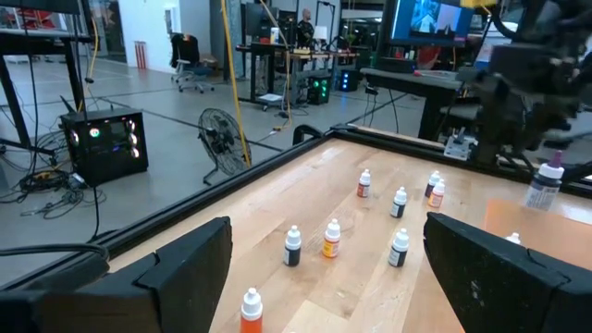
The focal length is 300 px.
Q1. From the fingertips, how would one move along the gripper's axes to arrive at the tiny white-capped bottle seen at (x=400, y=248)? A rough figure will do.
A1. Right by 11 centimeters, then down by 15 centimeters, then forward by 21 centimeters.

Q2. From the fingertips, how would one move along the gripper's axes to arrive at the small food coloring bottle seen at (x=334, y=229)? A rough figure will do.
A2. Right by 3 centimeters, then down by 14 centimeters, then forward by 22 centimeters.

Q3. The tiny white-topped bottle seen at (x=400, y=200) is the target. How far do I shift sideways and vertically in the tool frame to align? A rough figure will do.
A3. Right by 14 centimeters, then down by 15 centimeters.

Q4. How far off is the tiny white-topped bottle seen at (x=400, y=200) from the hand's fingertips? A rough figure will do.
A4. 38 centimeters.

